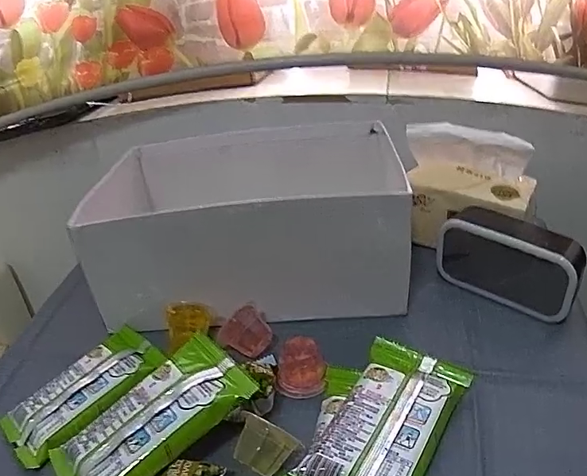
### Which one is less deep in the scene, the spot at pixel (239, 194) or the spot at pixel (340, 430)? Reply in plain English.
Between the spot at pixel (239, 194) and the spot at pixel (340, 430), the lens is nearest to the spot at pixel (340, 430).

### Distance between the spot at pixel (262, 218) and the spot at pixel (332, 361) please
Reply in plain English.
Between the spot at pixel (262, 218) and the spot at pixel (332, 361), the distance is 12.6 cm.

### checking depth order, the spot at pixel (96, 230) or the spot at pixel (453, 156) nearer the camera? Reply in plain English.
Of the spot at pixel (453, 156) and the spot at pixel (96, 230), the one nearer the lens is the spot at pixel (96, 230).

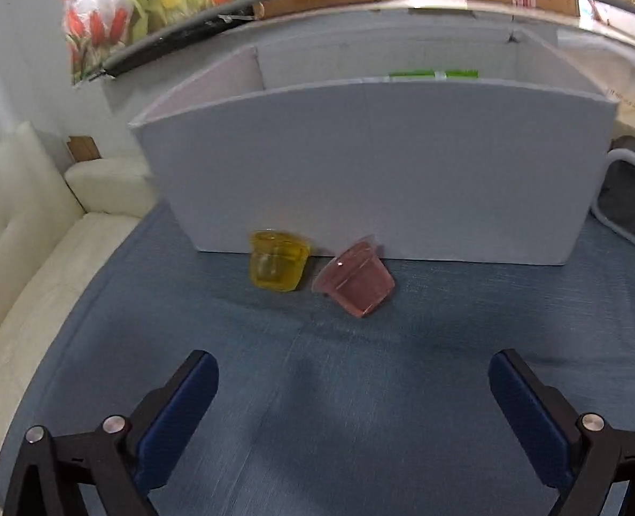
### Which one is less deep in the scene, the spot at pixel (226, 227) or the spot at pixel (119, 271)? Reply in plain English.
Between the spot at pixel (226, 227) and the spot at pixel (119, 271), the lens is nearest to the spot at pixel (226, 227).

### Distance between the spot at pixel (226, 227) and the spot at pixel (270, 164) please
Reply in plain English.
Between the spot at pixel (226, 227) and the spot at pixel (270, 164), the distance is 7.1 cm.

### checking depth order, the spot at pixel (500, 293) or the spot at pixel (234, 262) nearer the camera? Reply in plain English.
Of the spot at pixel (234, 262) and the spot at pixel (500, 293), the one nearer the lens is the spot at pixel (500, 293).

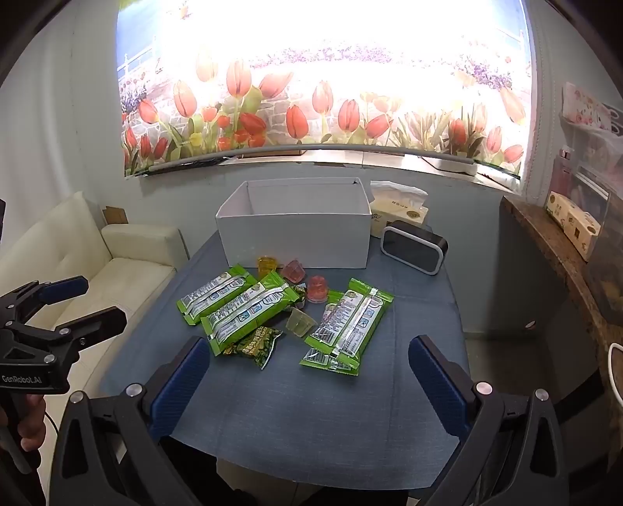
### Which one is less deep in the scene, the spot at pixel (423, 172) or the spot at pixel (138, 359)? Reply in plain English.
Between the spot at pixel (423, 172) and the spot at pixel (138, 359), the lens is nearest to the spot at pixel (138, 359).

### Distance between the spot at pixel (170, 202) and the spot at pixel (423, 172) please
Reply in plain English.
Between the spot at pixel (170, 202) and the spot at pixel (423, 172), the distance is 94.9 cm.

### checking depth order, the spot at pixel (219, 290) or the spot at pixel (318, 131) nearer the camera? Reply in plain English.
Of the spot at pixel (318, 131) and the spot at pixel (219, 290), the one nearer the lens is the spot at pixel (219, 290).

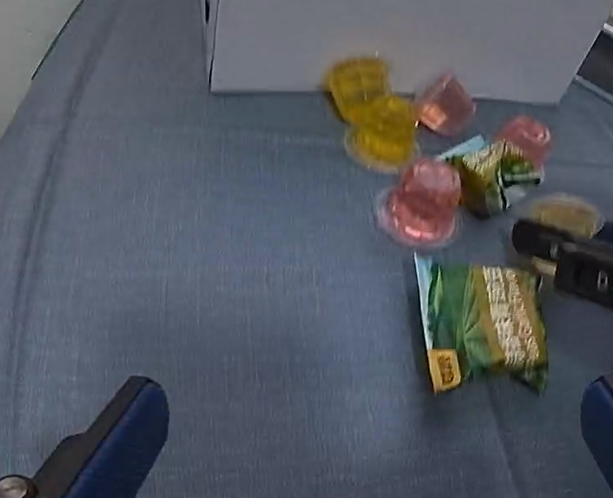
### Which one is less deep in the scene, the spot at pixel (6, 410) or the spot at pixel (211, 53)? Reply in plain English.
Between the spot at pixel (6, 410) and the spot at pixel (211, 53), the lens is nearest to the spot at pixel (6, 410).

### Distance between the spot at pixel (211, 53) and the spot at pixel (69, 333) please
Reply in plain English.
Between the spot at pixel (211, 53) and the spot at pixel (69, 333), the distance is 18.0 cm.

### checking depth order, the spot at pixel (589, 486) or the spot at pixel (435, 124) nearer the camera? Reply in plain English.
Of the spot at pixel (435, 124) and the spot at pixel (589, 486), the one nearer the lens is the spot at pixel (589, 486).

